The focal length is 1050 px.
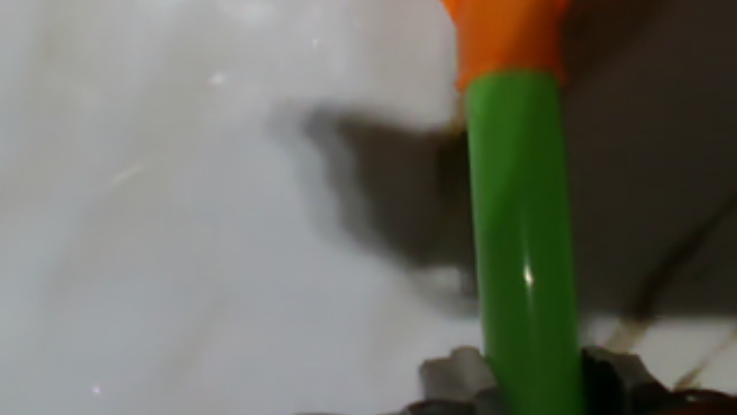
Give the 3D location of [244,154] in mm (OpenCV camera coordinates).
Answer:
(-34, -15, 284)

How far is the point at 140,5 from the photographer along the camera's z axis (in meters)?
0.271

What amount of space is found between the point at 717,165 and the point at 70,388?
7.58 inches

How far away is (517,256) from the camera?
18.6cm

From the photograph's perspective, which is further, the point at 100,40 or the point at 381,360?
the point at 381,360

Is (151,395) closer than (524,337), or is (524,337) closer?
(524,337)

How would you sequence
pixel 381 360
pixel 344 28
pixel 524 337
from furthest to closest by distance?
pixel 381 360
pixel 344 28
pixel 524 337

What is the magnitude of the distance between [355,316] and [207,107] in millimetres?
73

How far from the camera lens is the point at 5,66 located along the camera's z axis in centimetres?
27.5

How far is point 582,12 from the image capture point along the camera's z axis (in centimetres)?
27.2

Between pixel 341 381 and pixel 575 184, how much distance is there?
8.8cm

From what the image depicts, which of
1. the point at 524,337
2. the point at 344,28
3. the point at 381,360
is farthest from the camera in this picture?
the point at 381,360

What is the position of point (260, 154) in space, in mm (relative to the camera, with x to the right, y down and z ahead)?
(-29, -15, 284)

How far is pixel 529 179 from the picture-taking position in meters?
0.188

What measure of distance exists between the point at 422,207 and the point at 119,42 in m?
0.093

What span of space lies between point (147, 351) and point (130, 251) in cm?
3.1

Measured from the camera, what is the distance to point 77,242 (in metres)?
0.292

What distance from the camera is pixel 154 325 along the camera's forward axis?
30.0cm

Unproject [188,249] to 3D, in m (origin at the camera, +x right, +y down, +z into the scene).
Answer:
(-0.050, 0.012, 0.293)

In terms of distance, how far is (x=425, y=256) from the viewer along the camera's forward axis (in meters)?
0.294

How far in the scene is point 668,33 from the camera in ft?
0.900

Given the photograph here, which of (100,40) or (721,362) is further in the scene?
(721,362)

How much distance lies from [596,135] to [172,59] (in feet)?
0.379
